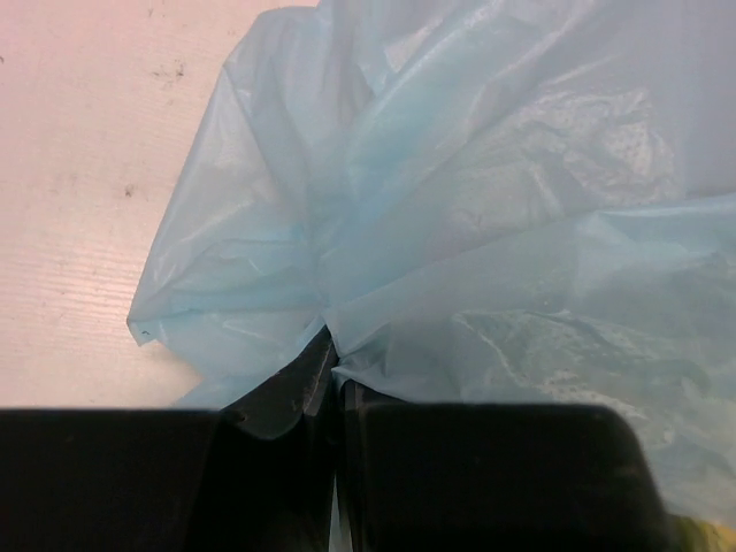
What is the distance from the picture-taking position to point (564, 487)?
31 millimetres

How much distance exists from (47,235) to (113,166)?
0.054 meters

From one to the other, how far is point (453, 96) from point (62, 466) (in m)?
0.261

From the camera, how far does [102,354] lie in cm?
24.7

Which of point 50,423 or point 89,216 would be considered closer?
point 50,423

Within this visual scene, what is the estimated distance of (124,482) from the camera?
0.029 metres

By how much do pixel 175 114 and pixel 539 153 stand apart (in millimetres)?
223

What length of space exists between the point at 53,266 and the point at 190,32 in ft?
0.570

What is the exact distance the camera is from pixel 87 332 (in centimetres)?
24.7

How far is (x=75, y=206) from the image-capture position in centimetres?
25.6

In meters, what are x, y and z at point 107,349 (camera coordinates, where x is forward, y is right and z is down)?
(0.248, -0.142, 0.037)

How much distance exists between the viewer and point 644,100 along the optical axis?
0.844 ft

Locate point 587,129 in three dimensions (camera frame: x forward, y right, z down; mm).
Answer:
(253, 128, -88)

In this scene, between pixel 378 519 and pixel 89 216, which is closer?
pixel 378 519

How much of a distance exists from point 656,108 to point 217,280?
0.869 ft

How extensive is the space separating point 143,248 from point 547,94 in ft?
0.829

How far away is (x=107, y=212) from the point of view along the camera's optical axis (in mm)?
261

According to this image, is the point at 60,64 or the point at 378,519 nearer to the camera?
the point at 378,519

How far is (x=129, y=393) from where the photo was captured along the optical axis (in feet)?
0.812

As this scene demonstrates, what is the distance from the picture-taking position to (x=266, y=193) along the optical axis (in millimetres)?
246

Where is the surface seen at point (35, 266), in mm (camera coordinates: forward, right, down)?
(244, -180, -9)
